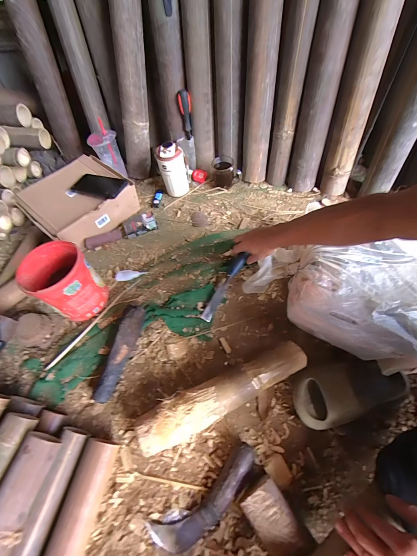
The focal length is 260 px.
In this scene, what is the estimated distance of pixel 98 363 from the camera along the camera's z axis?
0.603 metres

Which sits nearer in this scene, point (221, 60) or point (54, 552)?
point (54, 552)

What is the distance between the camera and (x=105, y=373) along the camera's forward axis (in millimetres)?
558

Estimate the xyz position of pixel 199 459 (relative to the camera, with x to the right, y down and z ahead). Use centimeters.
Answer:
(-1.8, 35.1, 50.8)

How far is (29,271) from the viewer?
0.612 metres

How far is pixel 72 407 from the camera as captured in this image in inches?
22.40

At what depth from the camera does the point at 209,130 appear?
2.665 ft

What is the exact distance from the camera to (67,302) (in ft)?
1.946

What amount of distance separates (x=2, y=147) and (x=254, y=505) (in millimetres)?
1044

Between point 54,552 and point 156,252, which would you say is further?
point 156,252

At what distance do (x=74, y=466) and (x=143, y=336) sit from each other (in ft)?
0.885

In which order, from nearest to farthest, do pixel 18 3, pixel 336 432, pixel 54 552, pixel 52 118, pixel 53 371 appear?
pixel 54 552 → pixel 336 432 → pixel 53 371 → pixel 18 3 → pixel 52 118

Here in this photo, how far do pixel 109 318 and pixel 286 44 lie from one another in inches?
30.77

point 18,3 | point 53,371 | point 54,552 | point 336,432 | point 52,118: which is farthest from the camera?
point 52,118

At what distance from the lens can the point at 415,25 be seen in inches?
22.80

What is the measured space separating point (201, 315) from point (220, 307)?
2.10 inches

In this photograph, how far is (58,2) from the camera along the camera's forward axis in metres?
0.666

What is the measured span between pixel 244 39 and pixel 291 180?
0.378m

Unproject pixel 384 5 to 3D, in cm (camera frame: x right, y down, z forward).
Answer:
(36.1, -55.8, 53.8)

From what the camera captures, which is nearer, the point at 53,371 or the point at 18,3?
the point at 53,371

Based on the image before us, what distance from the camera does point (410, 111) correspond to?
0.602 meters

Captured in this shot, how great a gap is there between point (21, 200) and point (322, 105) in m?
0.870

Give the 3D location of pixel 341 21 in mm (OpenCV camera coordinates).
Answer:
(287, -553, 567)
